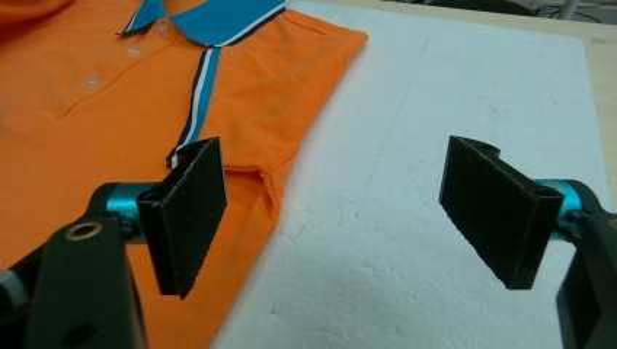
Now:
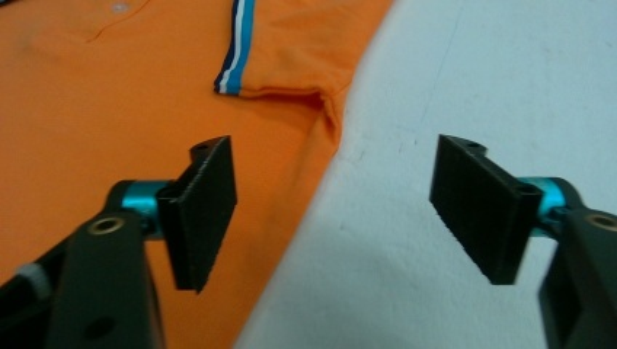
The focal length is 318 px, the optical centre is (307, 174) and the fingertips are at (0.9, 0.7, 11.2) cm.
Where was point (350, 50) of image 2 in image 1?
[297, 121]
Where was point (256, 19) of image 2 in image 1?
[215, 90]
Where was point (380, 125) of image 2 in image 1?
[323, 198]
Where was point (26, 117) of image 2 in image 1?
out of view
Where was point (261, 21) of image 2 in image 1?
[219, 92]
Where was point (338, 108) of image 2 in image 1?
[277, 185]
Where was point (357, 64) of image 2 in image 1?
[302, 137]
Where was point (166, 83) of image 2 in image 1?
[124, 159]
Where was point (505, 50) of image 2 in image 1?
[454, 111]
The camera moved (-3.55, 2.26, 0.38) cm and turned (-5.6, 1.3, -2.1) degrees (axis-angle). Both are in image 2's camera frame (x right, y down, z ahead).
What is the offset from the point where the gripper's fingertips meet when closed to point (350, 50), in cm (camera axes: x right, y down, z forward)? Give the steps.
Match in image 1: (297, 121)
Lens distortion: small
Corrected for the turn = (297, 121) rotated by (5.6, -1.3, 2.1) degrees = (292, 88)
Parallax in x = 292 - 350 = -58 px
Pixels from centre = 292 - 307 = -15 px
Depth = (focal length · move right - pixels from centre · move ahead) / parallax = (318 · (-3.55) - (-15) · 0.38) / (-58) = (-1128.9 - (-5.7)) / (-58) = -1123.2 / (-58) = 19.4 cm
Right of the camera = (x - centre x) · depth / focal length = (350 - 307) · 19.4 / 318 = 2.6 cm
Down from the camera = (y - centre y) · depth / focal length = (50 - 174) · 19.4 / 318 = -7.6 cm
Offset = (right, down, depth) - fingertips = (2.6, -7.6, 19.4) - (0.9, 0.7, 11.2) = (1.7, -8.3, 8.2) cm
Between the fingers? no
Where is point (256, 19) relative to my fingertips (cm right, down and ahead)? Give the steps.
Match in image 1: (215, 90)
Lens distortion: small
Corrected for the turn = (215, 90) rotated by (5.6, -1.3, 2.1) degrees = (208, 51)
Parallax in x = 208 - 256 = -48 px
Pixels from centre = 208 - 307 = -99 px
Depth = (focal length · move right - pixels from centre · move ahead) / parallax = (318 · (-3.55) - (-99) · 0.38) / (-48) = (-1128.9 - (-37.62)) / (-48) = -1091.28 / (-48) = 22.7 cm
Right of the camera = (x - centre x) · depth / focal length = (256 - 307) · 22.7 / 318 = -3.6 cm
Down from the camera = (y - centre y) · depth / focal length = (19 - 174) · 22.7 / 318 = -11.1 cm
Offset = (right, down, depth) - fingertips = (-3.6, -11.1, 22.7) - (0.9, 0.7, 11.2) = (-4.5, -11.8, 11.5) cm
Between the fingers? no
